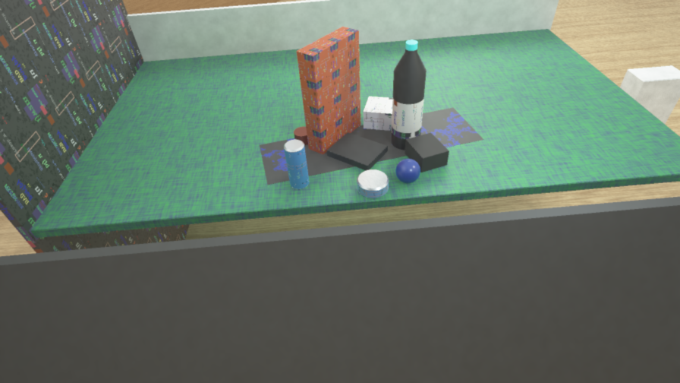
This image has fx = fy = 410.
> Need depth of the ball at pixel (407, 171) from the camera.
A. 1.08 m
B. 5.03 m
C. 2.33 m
A
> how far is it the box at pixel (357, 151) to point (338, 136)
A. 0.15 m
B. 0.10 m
B
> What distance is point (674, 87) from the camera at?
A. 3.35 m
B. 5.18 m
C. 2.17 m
C
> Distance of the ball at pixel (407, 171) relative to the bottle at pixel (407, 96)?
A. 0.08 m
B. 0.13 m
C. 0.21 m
C
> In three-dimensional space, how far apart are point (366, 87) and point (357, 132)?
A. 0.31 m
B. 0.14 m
A
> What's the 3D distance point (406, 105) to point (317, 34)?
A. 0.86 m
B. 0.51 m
A
